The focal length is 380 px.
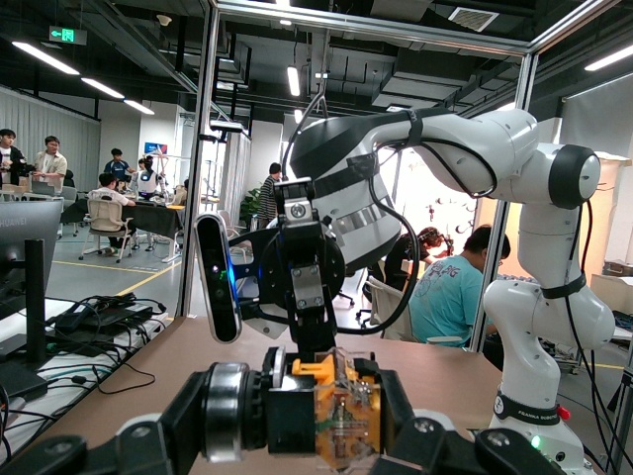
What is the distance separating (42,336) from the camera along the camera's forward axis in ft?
3.35

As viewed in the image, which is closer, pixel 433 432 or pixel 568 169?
pixel 433 432

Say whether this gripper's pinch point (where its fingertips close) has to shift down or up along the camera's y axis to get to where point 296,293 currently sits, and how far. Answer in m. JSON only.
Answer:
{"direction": "up", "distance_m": 0.023}

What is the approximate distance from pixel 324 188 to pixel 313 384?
0.32 m

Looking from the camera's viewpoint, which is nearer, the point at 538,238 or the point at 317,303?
the point at 317,303

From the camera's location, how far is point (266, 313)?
33.6 cm

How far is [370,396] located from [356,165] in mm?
338

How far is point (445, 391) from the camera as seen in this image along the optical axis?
117.0 cm

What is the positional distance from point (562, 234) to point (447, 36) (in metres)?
1.05

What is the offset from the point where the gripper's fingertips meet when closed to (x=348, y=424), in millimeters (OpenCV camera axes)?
(20, 1, -32)

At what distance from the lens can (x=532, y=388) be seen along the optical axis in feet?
2.68

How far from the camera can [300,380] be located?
13.9 cm

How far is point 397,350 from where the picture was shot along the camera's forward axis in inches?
57.84

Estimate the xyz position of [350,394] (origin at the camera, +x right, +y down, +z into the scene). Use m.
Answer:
(0.011, 0.053, 0.134)

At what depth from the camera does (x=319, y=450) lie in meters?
0.13

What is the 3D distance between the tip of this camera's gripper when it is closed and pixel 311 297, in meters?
0.12

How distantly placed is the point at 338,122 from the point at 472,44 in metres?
1.23

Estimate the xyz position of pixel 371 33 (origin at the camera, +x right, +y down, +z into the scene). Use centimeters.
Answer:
(19.3, -77.9, 142.2)

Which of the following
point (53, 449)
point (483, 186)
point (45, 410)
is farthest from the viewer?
point (45, 410)

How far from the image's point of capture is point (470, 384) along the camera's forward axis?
124.1 centimetres

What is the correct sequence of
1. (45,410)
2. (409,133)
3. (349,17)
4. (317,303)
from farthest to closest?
(349,17) > (45,410) > (409,133) > (317,303)

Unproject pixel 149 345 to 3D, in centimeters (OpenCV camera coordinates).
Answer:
(-54.0, 33.1, 121.1)

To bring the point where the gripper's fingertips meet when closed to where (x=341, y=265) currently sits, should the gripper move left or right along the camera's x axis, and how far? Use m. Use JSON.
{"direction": "right", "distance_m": 0.029}

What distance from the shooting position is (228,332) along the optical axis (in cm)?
30.6

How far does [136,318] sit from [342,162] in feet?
3.93

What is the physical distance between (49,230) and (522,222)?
50.38 inches

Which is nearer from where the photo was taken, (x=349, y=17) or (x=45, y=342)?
(x=45, y=342)
